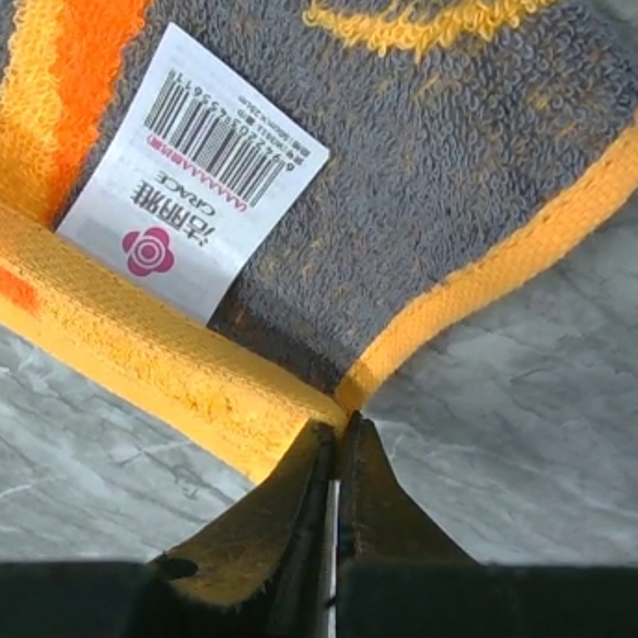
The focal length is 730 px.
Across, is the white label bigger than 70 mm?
No.
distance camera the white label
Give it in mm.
Roughly 126 mm.
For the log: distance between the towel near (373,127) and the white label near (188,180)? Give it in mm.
Roughly 35 mm.
